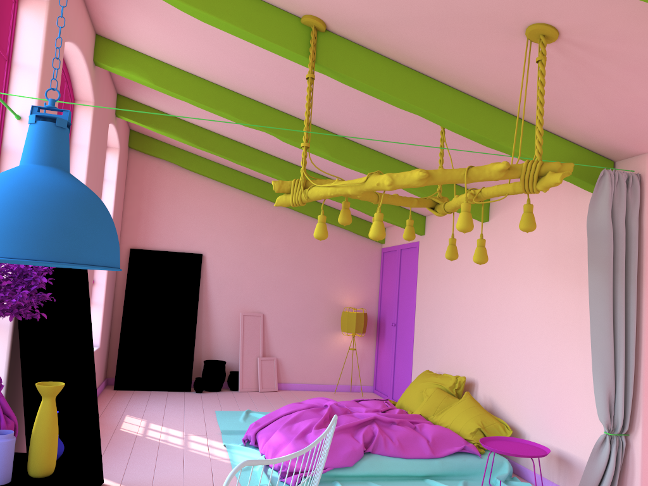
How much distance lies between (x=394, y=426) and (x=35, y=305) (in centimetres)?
398

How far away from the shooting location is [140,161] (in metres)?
9.25

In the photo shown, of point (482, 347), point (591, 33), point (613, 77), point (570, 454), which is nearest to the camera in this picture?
point (591, 33)

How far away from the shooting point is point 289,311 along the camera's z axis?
31.8 feet

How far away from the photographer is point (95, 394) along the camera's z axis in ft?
15.1

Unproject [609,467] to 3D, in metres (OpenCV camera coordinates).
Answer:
(2.17, 1.66, 4.26)

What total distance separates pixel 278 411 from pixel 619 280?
3810 mm

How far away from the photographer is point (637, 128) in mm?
4061

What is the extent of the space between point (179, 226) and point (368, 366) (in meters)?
4.08

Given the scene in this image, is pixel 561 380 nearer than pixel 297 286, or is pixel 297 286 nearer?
pixel 561 380

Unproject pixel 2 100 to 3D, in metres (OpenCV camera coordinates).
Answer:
(-2.00, -0.92, 3.49)

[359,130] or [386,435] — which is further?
[359,130]

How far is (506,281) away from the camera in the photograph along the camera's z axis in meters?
6.12

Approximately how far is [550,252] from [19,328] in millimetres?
4543

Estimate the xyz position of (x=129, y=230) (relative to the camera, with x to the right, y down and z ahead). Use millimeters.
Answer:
(-3172, -307, 9149)

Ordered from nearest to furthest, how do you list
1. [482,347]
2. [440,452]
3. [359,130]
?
[440,452], [359,130], [482,347]

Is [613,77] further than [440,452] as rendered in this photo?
No

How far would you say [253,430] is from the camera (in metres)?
5.96

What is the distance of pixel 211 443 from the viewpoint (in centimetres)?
598

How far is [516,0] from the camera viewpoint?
3.18 m

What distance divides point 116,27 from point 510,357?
5147 millimetres

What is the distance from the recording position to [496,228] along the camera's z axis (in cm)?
642

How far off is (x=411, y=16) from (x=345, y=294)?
6719 millimetres
